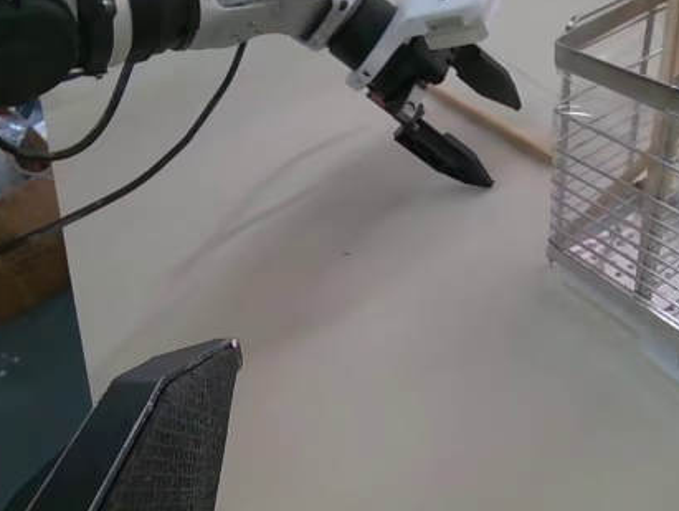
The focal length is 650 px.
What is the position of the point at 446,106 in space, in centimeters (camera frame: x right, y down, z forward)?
(8.6, -11.8, 52.8)

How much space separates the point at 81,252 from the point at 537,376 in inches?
12.83

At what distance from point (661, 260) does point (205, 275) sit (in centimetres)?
27.0

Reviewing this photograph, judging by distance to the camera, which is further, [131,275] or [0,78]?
[131,275]

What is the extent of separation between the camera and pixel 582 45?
296 millimetres

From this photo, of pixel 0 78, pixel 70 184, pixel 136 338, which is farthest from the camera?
pixel 70 184

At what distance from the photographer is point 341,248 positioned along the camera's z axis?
42.5cm

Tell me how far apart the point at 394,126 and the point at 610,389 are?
0.283 metres

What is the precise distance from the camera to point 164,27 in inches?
13.61

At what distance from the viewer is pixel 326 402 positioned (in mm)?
334

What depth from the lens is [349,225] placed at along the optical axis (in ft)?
1.448

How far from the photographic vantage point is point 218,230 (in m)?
0.460

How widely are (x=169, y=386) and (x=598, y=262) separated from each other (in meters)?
0.338

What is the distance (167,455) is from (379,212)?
382 millimetres

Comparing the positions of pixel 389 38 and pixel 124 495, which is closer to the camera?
pixel 124 495

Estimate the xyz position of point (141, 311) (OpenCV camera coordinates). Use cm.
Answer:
(-12.5, 3.6, 41.5)

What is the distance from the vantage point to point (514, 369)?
32.9 cm

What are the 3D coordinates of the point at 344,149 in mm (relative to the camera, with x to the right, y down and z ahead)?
(5, -80, 508)

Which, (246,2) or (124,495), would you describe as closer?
(124,495)

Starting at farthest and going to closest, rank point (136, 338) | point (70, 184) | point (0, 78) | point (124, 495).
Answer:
point (70, 184) → point (136, 338) → point (0, 78) → point (124, 495)

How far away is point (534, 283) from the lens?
1.219 ft

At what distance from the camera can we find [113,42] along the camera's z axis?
32.7 centimetres

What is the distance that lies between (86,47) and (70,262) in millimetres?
191
